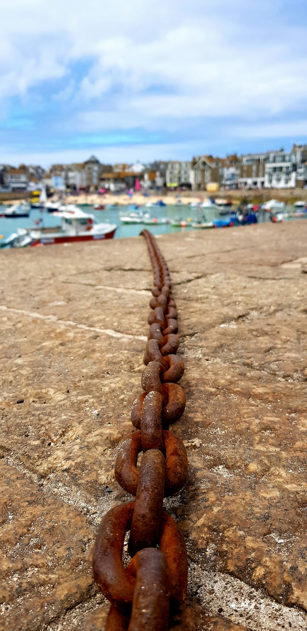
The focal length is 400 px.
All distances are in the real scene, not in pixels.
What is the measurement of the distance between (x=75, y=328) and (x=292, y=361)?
114 centimetres

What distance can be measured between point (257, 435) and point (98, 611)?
68 centimetres

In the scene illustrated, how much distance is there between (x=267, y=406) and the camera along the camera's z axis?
142 cm

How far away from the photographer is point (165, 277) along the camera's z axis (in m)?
2.74

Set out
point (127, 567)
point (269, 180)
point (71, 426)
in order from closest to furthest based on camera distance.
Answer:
point (127, 567) → point (71, 426) → point (269, 180)

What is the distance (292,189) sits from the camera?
6294 cm

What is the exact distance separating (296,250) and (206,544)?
3897 millimetres

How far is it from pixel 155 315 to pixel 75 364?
433 millimetres

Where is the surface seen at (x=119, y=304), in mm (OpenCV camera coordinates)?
(-223, -73, 2662)

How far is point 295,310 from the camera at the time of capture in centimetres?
242

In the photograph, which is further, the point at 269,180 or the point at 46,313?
the point at 269,180

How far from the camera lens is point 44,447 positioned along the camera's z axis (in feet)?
4.11

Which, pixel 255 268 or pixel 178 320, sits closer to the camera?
pixel 178 320

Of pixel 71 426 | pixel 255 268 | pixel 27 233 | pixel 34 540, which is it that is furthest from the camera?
pixel 27 233

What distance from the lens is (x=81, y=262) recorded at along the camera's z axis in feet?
13.3

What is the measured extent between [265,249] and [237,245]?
45cm

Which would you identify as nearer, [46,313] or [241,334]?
[241,334]

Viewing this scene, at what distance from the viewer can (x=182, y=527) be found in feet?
3.15

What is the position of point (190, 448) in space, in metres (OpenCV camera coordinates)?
(0.11, 0.41, 1.23)

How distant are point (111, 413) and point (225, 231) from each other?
17.2ft

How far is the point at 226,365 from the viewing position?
1.75 meters

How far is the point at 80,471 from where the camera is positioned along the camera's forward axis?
115 centimetres

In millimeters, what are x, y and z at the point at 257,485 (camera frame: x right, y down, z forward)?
(279, 456, 1074)
